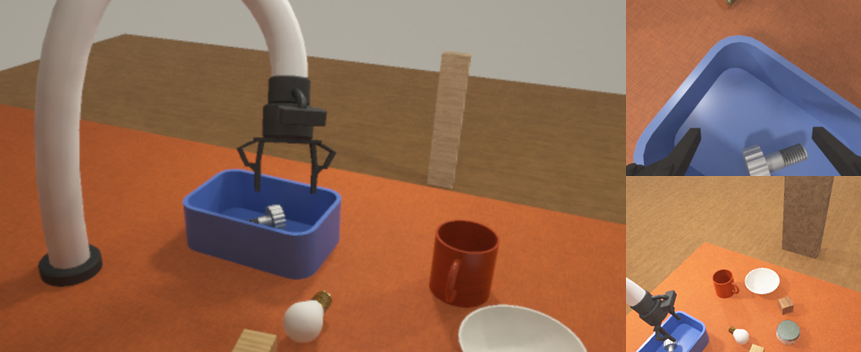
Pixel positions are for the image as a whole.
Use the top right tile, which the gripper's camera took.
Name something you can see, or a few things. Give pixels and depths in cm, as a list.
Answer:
- bin (749, 113): 21.2 cm
- bolt (772, 159): 17.3 cm

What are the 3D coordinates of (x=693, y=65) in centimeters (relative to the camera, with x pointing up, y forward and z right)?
(3.2, 22.0, -7.1)

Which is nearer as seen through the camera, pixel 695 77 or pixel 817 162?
pixel 695 77

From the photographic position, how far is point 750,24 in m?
0.244

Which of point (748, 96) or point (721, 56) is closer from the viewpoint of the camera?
point (721, 56)

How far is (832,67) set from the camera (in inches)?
9.66

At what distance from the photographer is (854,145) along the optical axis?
0.691ft

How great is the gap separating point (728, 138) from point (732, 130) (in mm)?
12

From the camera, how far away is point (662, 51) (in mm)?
219

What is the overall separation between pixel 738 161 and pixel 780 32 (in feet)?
0.660

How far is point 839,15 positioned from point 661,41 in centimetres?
29.4

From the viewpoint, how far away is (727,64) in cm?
20.0

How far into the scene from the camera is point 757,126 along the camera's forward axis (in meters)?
0.210

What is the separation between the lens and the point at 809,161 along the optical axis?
0.208 m

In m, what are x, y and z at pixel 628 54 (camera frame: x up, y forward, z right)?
(0.046, 0.213, -0.159)

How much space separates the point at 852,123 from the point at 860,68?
0.132 meters

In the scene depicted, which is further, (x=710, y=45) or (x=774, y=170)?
(x=710, y=45)

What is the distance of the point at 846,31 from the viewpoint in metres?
0.263
